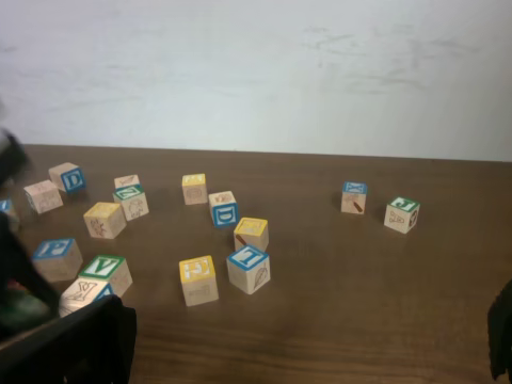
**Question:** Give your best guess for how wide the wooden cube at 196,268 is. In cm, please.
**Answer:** 3.0

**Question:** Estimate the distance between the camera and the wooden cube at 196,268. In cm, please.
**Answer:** 32.3

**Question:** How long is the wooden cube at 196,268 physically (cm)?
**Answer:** 4.3

